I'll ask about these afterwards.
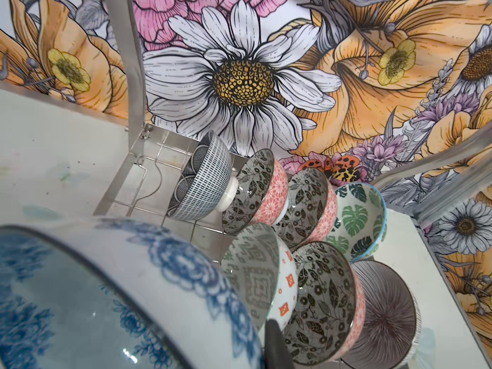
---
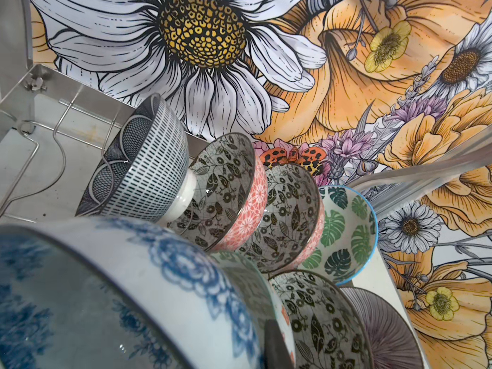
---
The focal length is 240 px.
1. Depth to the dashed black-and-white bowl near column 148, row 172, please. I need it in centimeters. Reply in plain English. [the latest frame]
The z-distance from the camera to the dashed black-and-white bowl near column 148, row 172 is 14.8 centimetres.
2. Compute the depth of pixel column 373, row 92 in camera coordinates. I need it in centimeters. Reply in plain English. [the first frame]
The distance between the lens and pixel column 373, row 92 is 42.9 centimetres.
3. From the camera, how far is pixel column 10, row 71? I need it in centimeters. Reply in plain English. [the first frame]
Pixel column 10, row 71 has a depth from the camera of 42.0 centimetres.
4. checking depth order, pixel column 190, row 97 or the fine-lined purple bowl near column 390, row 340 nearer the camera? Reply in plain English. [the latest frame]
Between pixel column 190, row 97 and the fine-lined purple bowl near column 390, row 340, the one closer to the camera is the fine-lined purple bowl near column 390, row 340.
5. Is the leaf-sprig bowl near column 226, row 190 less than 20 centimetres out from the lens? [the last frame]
Nope
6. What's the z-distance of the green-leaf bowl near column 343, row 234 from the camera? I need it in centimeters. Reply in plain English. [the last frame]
The camera sees the green-leaf bowl near column 343, row 234 at a depth of 31.2 centimetres.
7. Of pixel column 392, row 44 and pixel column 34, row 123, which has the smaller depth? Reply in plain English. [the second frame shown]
Of pixel column 392, row 44 and pixel column 34, row 123, the one in front from the camera's view is pixel column 34, row 123.
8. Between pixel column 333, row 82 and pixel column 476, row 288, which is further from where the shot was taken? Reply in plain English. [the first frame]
Of pixel column 476, row 288 and pixel column 333, row 82, the camera is farther from pixel column 476, row 288.
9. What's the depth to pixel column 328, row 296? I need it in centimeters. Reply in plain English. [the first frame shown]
The distance between the lens and pixel column 328, row 296 is 27.4 centimetres.
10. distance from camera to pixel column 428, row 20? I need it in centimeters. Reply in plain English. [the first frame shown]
The distance between the lens and pixel column 428, row 20 is 35.7 centimetres.
